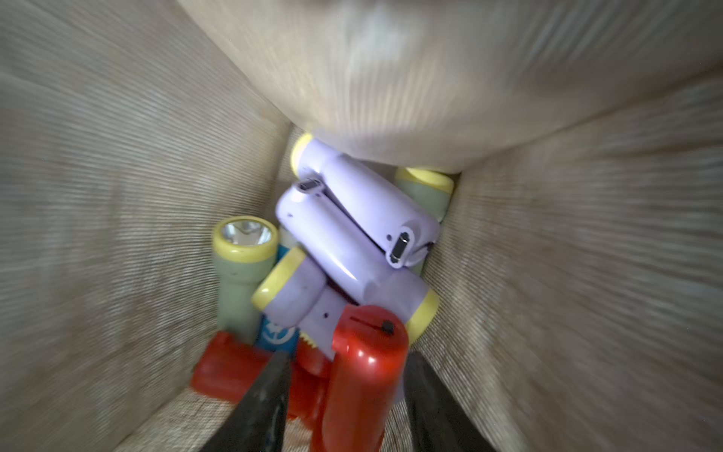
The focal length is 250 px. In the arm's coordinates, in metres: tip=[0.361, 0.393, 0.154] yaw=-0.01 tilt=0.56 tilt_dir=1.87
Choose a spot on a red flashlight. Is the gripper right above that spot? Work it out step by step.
Red flashlight: at (368, 375)
Spot straight below the gripper: (361, 345)
Gap right in the picture ~ 0.003 m
Gap up in the picture ~ -0.012 m
Picture right, in the arm's axes = (cos(yaw), sin(yaw)) = (cos(-0.01), sin(-0.01)) = (1.000, -0.010)
Picture up, in the arm's axes = (-sin(yaw), cos(yaw)) = (0.010, 1.000)
Move = gap right * picture right + gap up * picture up = 0.003 * (1.000, -0.010) + (-0.012) * (0.010, 1.000) = (0.003, -0.012) m
Target = tip + move = (0.361, 0.393) + (0.003, -0.012) = (0.364, 0.381) m
Length of the move = sqrt(0.003**2 + (-0.012)**2) = 0.012 m
Lined up (within 0.02 m)? 0.012 < 0.02, so yes
